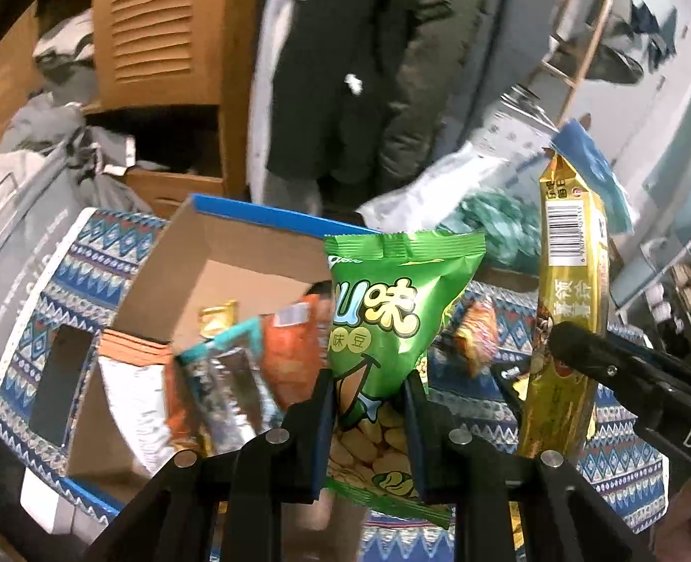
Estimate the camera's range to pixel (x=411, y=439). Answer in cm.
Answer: approx. 8.5 centimeters
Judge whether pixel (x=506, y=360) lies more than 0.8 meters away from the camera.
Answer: no
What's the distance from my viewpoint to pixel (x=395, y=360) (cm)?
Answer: approx. 10.4 centimeters
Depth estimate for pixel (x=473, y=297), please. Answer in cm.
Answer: approx. 40.3 centimeters
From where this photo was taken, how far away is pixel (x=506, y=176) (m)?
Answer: approx. 0.588 meters
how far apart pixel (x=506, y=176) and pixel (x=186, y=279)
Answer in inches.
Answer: approx. 25.3 inches
